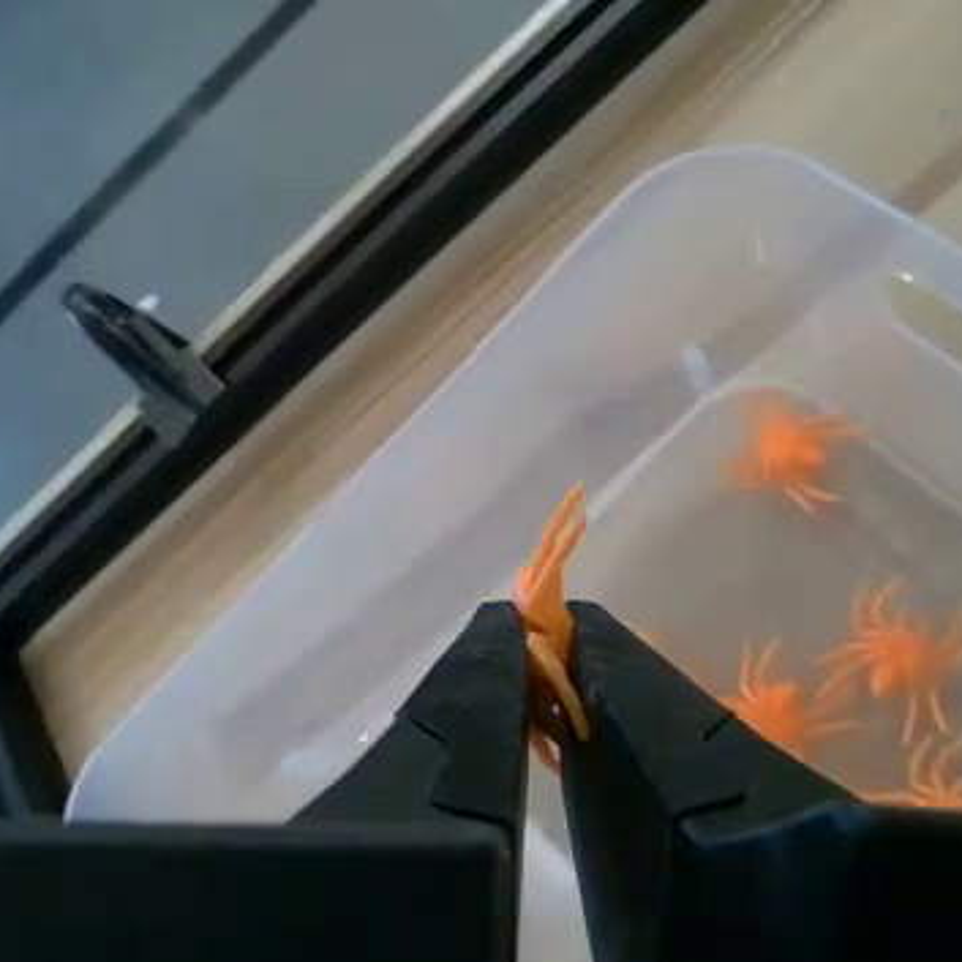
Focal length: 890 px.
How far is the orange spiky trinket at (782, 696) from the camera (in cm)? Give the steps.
Physical size ≈ 2.5 cm
Edges: (741, 666), (832, 734)
Size in pixels = √((832 − 741)² + (734 − 666)²) = 114 px
Depth = focal length × physical size ÷ size in pixels = 890 × 2.5 ÷ 114 = 19.5 cm
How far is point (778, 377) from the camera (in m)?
0.228
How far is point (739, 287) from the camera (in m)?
0.238
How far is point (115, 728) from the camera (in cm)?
27.9
